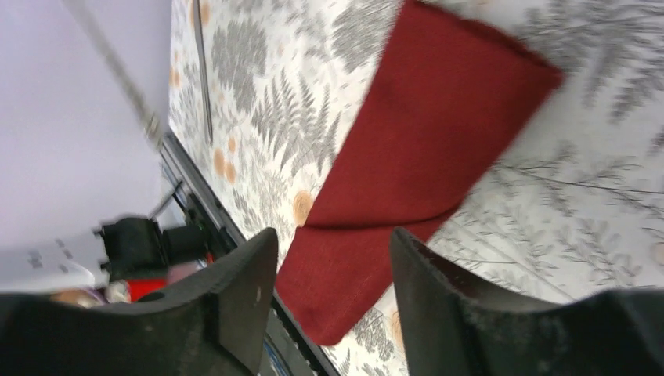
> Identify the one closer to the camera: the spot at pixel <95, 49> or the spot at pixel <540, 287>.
the spot at pixel <540, 287>
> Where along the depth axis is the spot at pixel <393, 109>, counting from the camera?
20.1 centimeters
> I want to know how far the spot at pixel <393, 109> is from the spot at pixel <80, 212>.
76.1 centimeters
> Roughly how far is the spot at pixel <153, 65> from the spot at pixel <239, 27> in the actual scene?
35.3 centimeters
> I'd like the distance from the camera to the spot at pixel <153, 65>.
64.0 centimeters
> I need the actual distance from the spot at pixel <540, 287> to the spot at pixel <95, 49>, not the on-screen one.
71.7 centimeters
